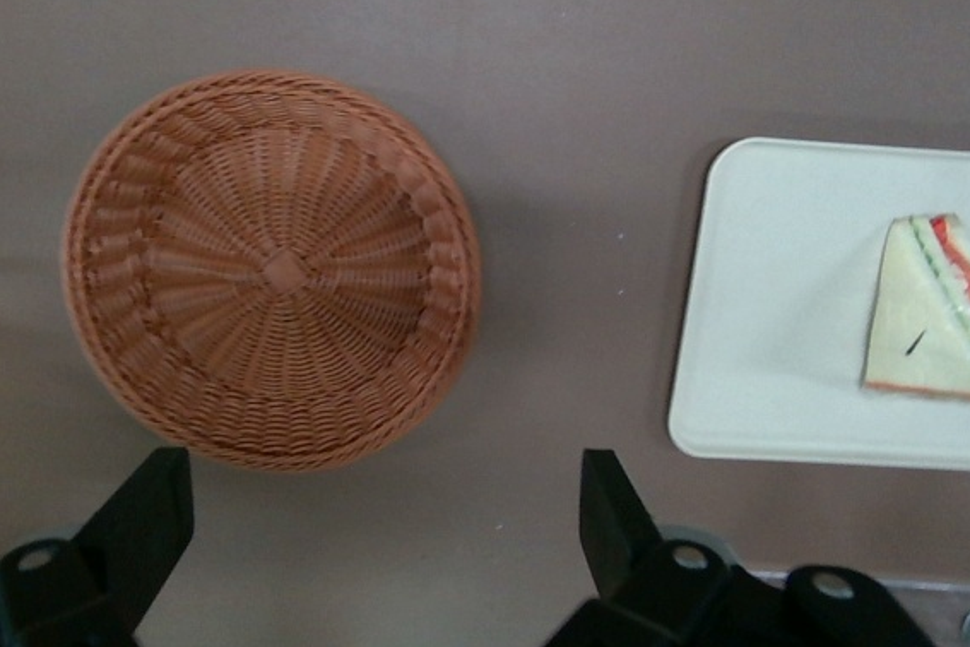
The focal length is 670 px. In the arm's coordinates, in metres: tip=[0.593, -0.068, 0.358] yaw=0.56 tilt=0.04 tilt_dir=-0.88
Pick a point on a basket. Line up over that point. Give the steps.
Basket: pixel (274, 262)
Spot straight below the gripper: (419, 222)
Offset right in the image ≈ -0.112 m
Offset up in the image ≈ -0.030 m
Image right, in the arm's axes = (cos(yaw), sin(yaw)) = (cos(0.56), sin(0.56)) = (0.847, 0.531)
Image up, in the arm's axes = (-sin(yaw), cos(yaw)) = (-0.531, 0.847)
Move = offset right * image right + offset up * image up = -0.112 * (0.847, 0.531) + (-0.030) * (-0.531, 0.847) = (-0.079, -0.085) m
Goal = tip + move = (0.593, -0.068) + (-0.079, -0.085) = (0.514, -0.153) m
Length of the move = sqrt((-0.079)^2 + (-0.085)^2) = 0.116 m
Lined up before the move (within 0.02 m)? 0.116 >= 0.02, so no
